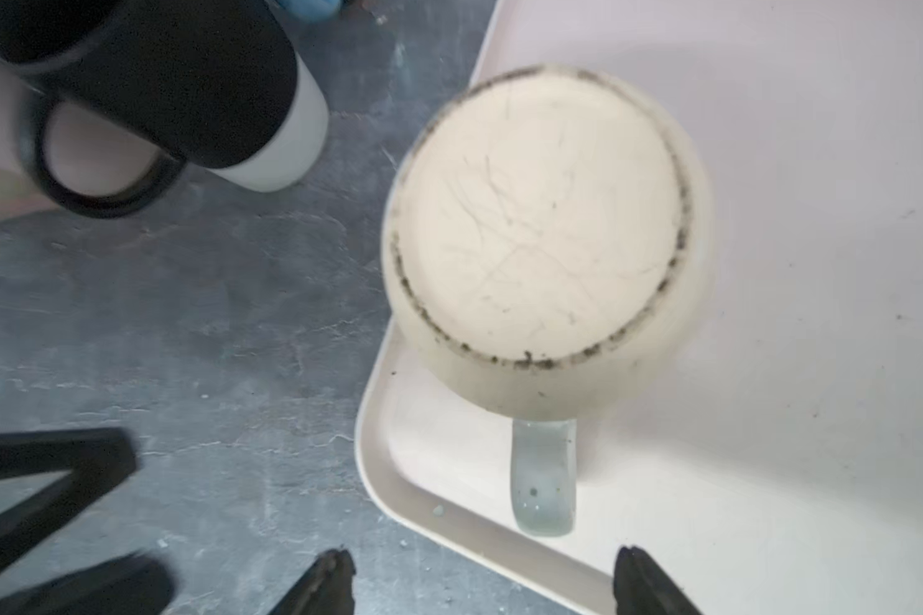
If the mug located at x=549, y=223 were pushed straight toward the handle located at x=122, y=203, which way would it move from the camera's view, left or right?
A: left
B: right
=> A
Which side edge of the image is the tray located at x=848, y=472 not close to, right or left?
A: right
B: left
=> B
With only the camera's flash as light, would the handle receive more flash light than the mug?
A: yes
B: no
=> B
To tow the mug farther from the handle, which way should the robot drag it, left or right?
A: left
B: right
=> B
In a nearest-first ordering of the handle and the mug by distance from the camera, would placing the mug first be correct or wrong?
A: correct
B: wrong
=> A
